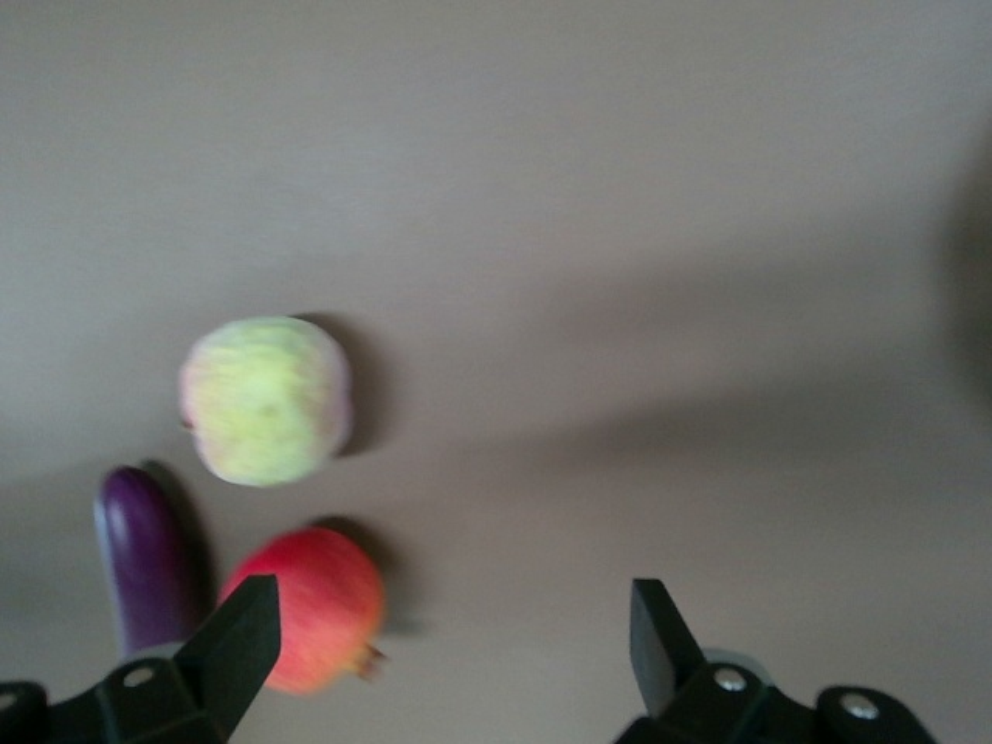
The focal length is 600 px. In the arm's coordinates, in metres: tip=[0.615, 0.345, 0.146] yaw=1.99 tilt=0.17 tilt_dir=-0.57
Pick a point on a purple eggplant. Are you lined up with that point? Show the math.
Purple eggplant: pixel (146, 549)
Where the gripper would land: (517, 427)
Error right in the picture ~ -0.200 m
Error up in the picture ~ -0.066 m
Picture right, in the arm's axes = (cos(yaw), sin(yaw)) = (cos(1.99), sin(1.99)) = (-0.407, 0.913)
Picture up, in the arm's axes = (-sin(yaw), cos(yaw)) = (-0.913, -0.407)
Move = error right * picture right + error up * picture up = -0.200 * (-0.407, 0.913) + (-0.066) * (-0.913, -0.407) = (0.142, -0.156) m
Goal = tip + move = (0.615, 0.345) + (0.142, -0.156) = (0.757, 0.189) m
Length of the move = sqrt(0.142**2 + (-0.156)**2) = 0.211 m
Lined up (within 0.02 m)? 0.211 >= 0.02, so no
